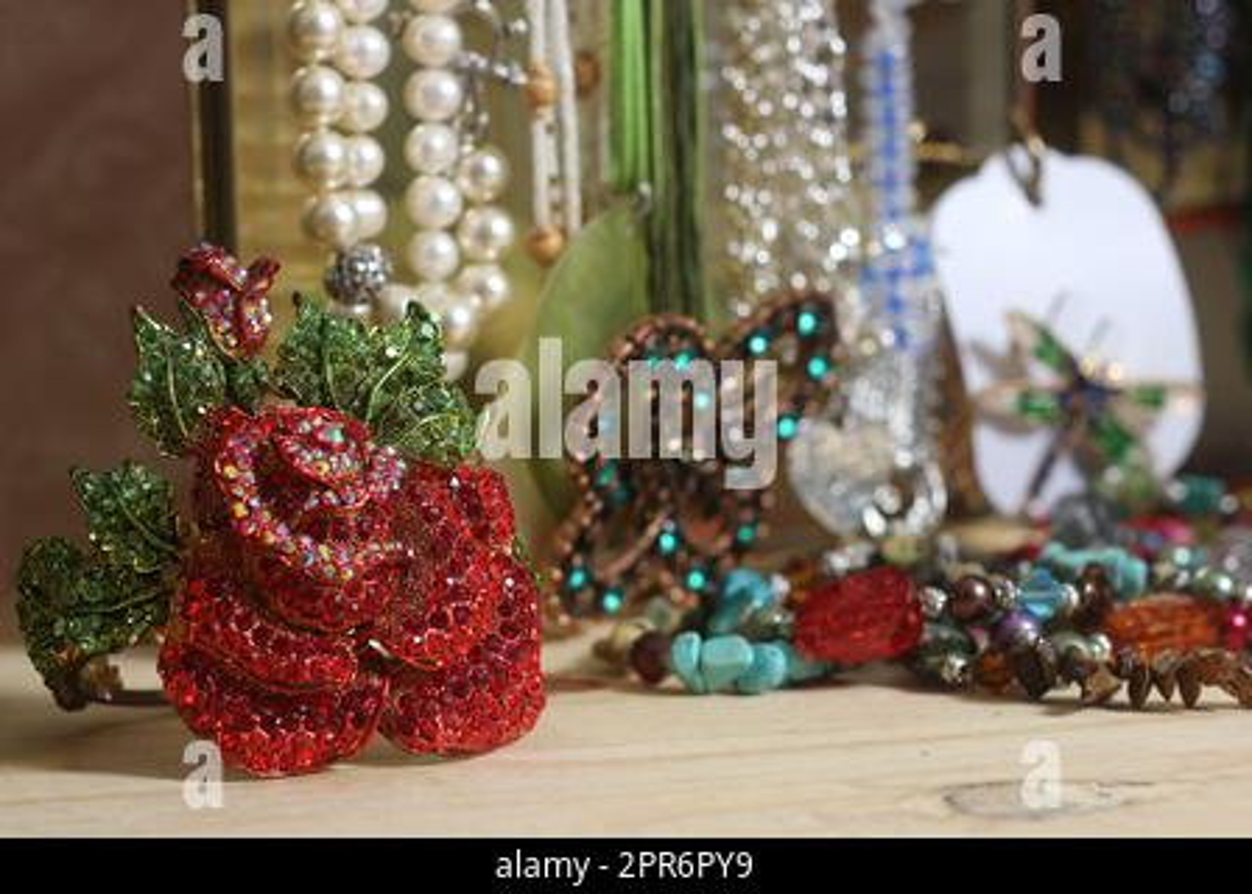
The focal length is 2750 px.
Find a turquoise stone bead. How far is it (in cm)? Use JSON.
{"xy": [1108, 560], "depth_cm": 41.3}
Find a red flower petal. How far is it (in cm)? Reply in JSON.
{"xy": [269, 716], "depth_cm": 34.1}
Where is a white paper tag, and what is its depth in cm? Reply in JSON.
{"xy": [1071, 294], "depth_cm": 51.2}
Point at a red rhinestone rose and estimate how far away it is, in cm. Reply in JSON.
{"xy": [347, 599], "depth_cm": 33.4}
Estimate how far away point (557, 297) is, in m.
0.428
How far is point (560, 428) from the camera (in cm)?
42.1
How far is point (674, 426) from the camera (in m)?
0.424
